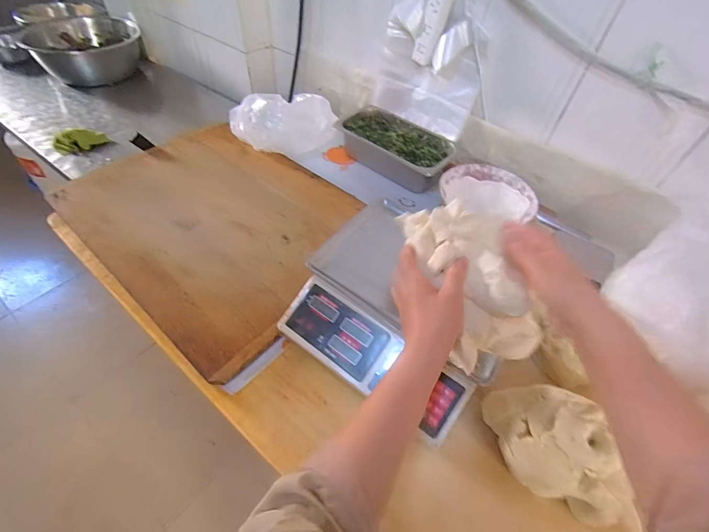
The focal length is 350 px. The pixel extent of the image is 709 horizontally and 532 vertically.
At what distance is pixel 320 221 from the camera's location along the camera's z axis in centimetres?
75.5

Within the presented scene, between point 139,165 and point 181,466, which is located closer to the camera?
point 139,165

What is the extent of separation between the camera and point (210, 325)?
597 mm

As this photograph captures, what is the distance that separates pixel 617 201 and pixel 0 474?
209.0cm

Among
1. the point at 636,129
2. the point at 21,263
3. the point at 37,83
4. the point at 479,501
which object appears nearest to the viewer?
the point at 479,501

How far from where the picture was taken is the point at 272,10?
1078 mm

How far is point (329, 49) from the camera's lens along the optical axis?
101.6 centimetres

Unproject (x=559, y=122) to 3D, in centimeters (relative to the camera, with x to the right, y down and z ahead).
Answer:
(46.4, -32.4, 78.5)

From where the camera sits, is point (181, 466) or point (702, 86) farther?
point (181, 466)

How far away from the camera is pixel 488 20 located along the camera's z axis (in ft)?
2.449

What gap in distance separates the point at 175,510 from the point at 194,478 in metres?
0.093

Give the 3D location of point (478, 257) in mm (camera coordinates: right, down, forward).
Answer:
(144, -9, 404)

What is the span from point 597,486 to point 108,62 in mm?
1708

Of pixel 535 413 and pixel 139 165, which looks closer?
pixel 535 413

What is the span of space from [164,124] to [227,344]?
34.64 inches

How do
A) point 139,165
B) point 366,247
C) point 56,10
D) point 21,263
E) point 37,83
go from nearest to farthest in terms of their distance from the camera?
1. point 366,247
2. point 139,165
3. point 37,83
4. point 56,10
5. point 21,263

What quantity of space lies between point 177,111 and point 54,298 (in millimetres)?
1068

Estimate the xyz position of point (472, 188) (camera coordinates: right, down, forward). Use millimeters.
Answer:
(275, -181, 811)

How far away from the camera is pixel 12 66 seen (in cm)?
120.5

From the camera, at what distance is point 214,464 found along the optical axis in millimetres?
1190

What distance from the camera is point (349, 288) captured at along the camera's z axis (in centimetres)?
55.5

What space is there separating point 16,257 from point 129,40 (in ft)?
3.527

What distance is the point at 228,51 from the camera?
44.21 inches
